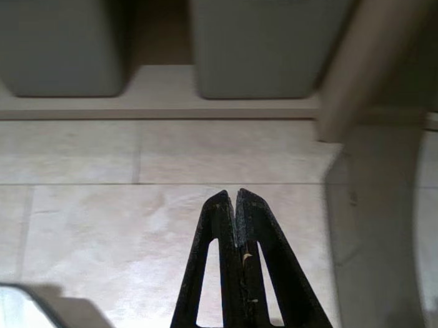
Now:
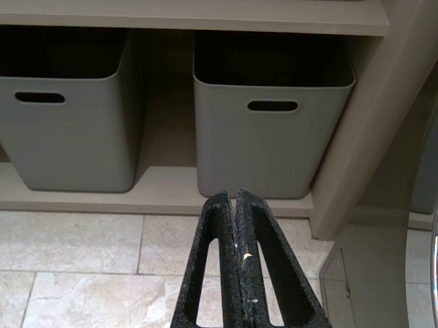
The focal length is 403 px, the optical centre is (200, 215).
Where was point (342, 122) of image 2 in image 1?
[358, 10]
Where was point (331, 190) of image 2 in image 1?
[340, 89]
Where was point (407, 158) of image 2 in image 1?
[432, 59]
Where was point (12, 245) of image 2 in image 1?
[3, 158]
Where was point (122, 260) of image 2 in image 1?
[119, 170]
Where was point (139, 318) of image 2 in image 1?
[141, 229]
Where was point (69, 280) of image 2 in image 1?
[67, 193]
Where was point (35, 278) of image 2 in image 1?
[32, 191]
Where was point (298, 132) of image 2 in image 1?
[307, 23]
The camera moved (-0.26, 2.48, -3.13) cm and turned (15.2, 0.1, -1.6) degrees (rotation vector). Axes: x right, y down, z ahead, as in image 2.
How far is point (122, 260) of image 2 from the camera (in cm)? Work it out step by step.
In image 1: (119, 170)
Lens distortion: small
Without the rotation = (119, 170) rotated by (-15.2, -0.1, 1.6) degrees = (118, 275)
Parallax in y = 275 − 260 = 15 px
Pixels from centre = 275 − 215 = 60 px
Depth = (focal length × move down − pixels from centre × move ahead) / parallax = (403 × 2.48 − 60 × (-3.13)) / 15 = (999.44 − (-187.8)) / 15 = 1187.24 / 15 = 79.1 cm
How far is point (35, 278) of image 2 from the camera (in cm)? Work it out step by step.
In image 1: (32, 191)
Lens distortion: small
Without the rotation = (32, 191) rotated by (-15.2, -0.1, 1.6) degrees = (27, 294)
Parallax in y = 294 − 278 = 16 px
Pixels from centre = 294 − 215 = 79 px
Depth = (focal length × move down − pixels from centre × move ahead) / parallax = (403 × 2.48 − 79 × (-3.13)) / 16 = (999.44 − (-247.27)) / 16 = 1246.71 / 16 = 77.9 cm
